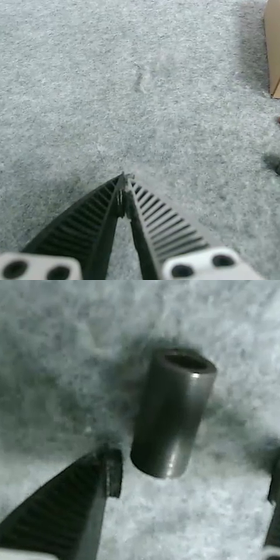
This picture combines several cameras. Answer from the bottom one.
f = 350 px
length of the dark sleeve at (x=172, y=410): 1.7 in
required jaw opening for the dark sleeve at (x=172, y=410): 0.8 in
